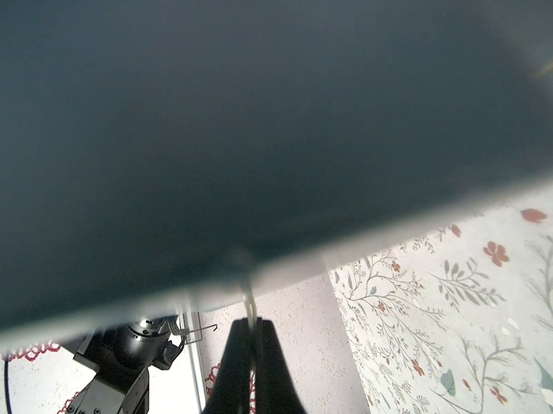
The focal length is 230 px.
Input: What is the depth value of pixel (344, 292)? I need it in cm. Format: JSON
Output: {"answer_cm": 50.2}
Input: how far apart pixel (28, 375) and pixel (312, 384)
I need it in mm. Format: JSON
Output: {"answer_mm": 702}
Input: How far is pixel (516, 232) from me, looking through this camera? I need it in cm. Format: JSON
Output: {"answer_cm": 18.0}
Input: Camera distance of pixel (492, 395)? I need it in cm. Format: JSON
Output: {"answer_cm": 23.2}
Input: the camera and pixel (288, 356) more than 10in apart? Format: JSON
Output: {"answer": true}
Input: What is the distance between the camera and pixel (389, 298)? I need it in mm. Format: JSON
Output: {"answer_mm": 351}
